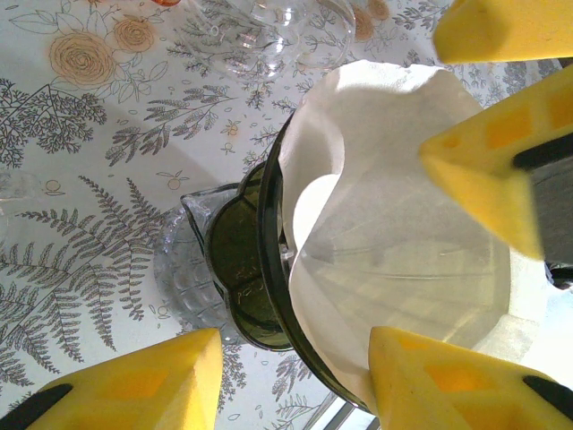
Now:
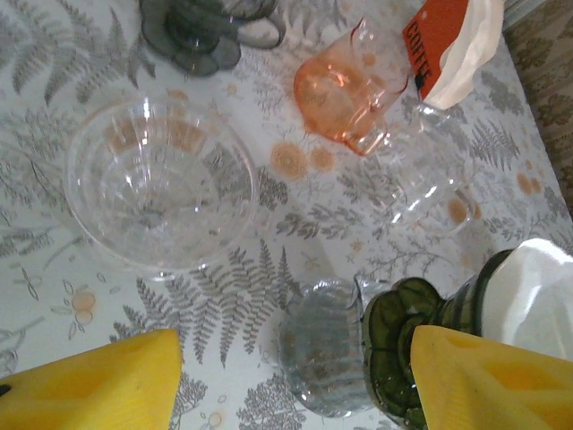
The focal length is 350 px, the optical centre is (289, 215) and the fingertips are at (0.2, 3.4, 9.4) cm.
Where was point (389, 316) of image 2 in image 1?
[241, 234]
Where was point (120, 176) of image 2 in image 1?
out of view
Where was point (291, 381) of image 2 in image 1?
[211, 316]
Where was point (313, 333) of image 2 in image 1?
[200, 267]
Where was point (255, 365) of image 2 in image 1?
[154, 328]
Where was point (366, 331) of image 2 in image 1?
[211, 269]
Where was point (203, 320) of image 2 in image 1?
[59, 316]
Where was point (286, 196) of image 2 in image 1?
[101, 111]
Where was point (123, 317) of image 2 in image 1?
out of view
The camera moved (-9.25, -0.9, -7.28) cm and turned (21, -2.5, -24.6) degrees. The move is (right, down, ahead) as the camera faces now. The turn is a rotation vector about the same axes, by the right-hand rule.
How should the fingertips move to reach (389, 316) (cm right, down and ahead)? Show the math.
Match in image 1: (241, 234)
Lens distortion: small
Corrected for the turn = (241, 234) rotated by (-21, 2.5, 24.6) degrees = (220, 346)
Shift in x = 220 − 389 = -169 px
Pixels from centre = 220 − 289 = -69 px
Depth = (focal length × move right − pixels from centre × move ahead) ÷ shift = (350 × (-9.25) − (-69) × (-7.28)) ÷ (-169) = (-3237.5 − 502.32) ÷ (-169) = -3739.82 ÷ (-169) = 22.1 cm
Right of the camera = (x − centre x) × depth ÷ focal length = (389 − 289) × 22.1 ÷ 350 = 6.3 cm
Down from the camera = (y − centre y) × depth ÷ focal length = (316 − 215) × 22.1 ÷ 350 = 6.4 cm
From the fingertips = (right, down, depth) − fingertips = (6.3, 6.4, 22.1) − (0.2, 3.4, 9.4) = (6.1, 3.0, 12.7) cm
Would the fingertips close on that exact spot? no
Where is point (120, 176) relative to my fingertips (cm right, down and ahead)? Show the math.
Match in image 1: out of view, so can't triangulate
Estimated depth ≈ 24.3 cm
Right of the camera = (x − centre x) × depth ÷ focal length = (120 − 289) × 24.3 ÷ 350 = -11.7 cm
Down from the camera = (y − centre y) × depth ÷ focal length = (176 − 215) × 24.3 ÷ 350 = -2.7 cm
From the fingertips = (right, down, depth) − fingertips = (-11.7, -2.7, 24.3) − (0.2, 3.4, 9.4) = (-11.9, -6.1, 14.9) cm
Would the fingertips close on that exact spot? no
